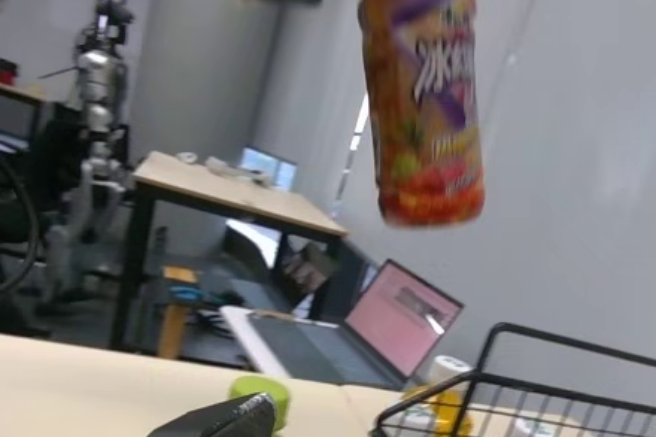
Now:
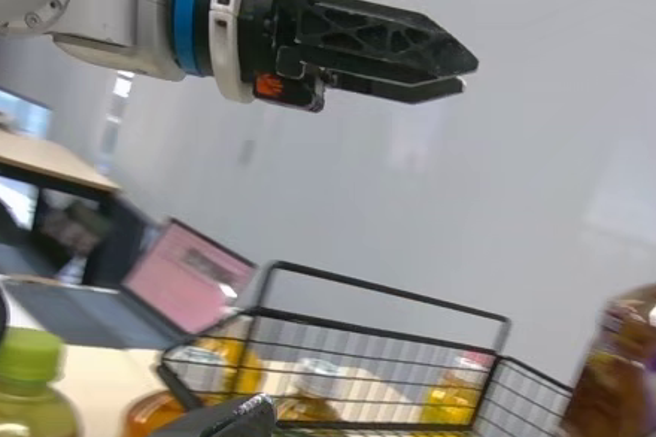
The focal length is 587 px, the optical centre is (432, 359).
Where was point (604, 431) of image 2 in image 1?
out of view
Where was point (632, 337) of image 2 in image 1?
out of view
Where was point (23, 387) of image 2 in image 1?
hidden
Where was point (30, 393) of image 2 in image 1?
out of view
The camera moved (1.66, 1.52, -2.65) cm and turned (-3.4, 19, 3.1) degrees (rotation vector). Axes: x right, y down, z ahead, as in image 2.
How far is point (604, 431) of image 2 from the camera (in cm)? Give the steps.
Same point in image 1: out of view, so can't triangulate
Depth by eye ≈ 20.8 cm
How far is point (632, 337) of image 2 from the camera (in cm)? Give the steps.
Same point in image 1: out of view, so can't triangulate
Depth by eye ≈ 20.4 cm
